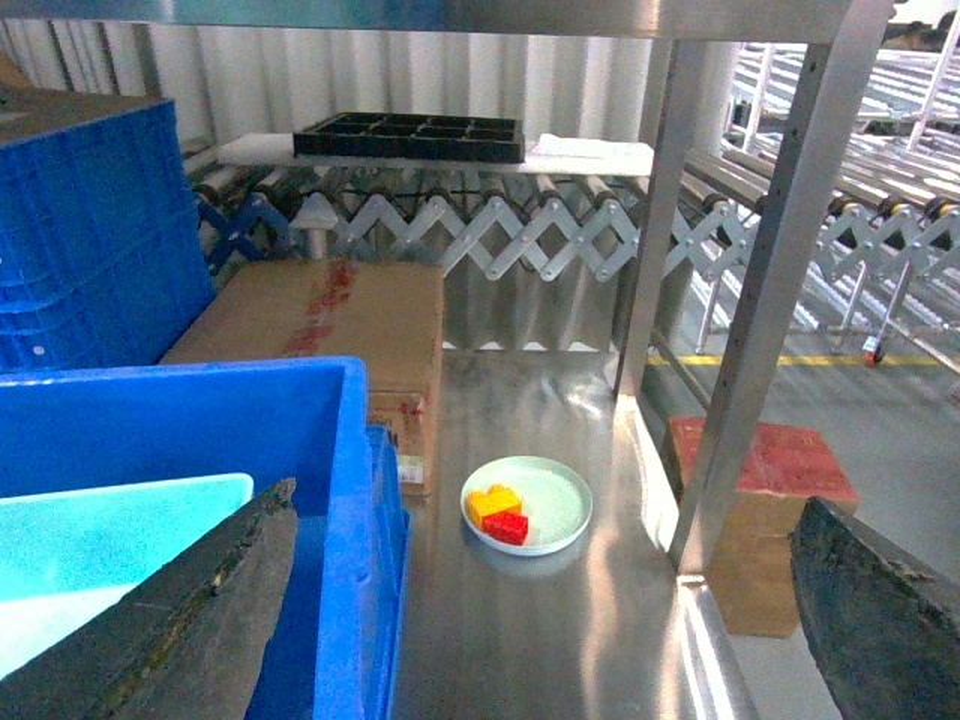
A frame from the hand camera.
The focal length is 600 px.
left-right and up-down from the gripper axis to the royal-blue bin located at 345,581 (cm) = 8.4 left, then 18.0 down
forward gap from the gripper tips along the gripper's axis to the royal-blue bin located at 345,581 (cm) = 13.6
